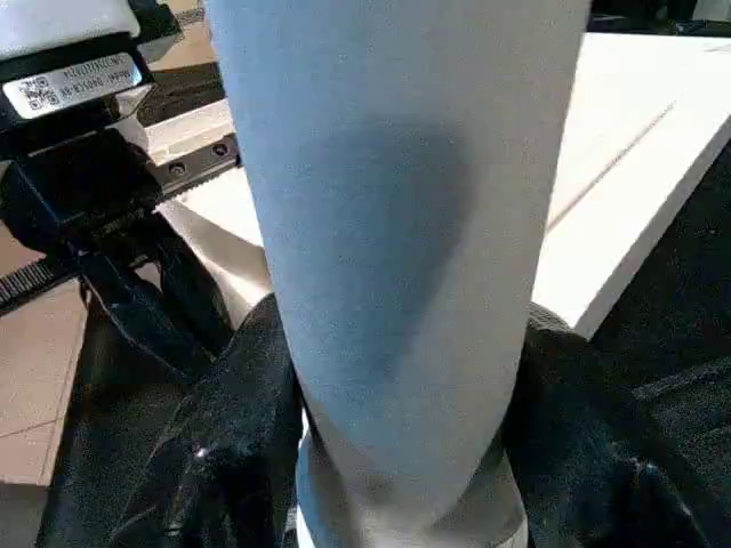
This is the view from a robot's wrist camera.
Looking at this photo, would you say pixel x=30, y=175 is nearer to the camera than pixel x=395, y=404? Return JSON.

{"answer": false}

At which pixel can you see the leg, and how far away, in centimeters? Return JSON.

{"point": [388, 227], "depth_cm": 5}

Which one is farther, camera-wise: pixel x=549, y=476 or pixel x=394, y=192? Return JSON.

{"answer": "pixel x=549, y=476"}

